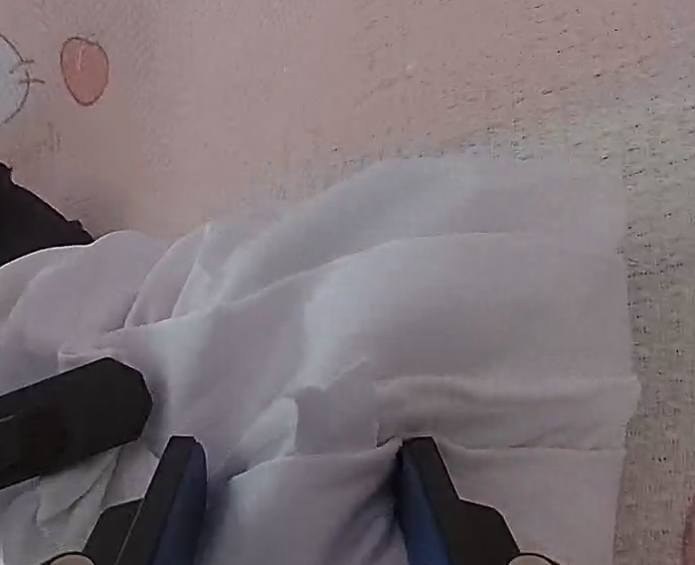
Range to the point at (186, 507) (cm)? Approximately 10.3cm.
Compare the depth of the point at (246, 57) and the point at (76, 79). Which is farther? The point at (76, 79).
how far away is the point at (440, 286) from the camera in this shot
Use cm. Approximately 12.6cm.
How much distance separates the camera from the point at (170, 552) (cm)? Approximately 8.9cm.
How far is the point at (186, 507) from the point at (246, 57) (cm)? Approximately 29.9cm.
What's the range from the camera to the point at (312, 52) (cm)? Approximately 30.9cm.
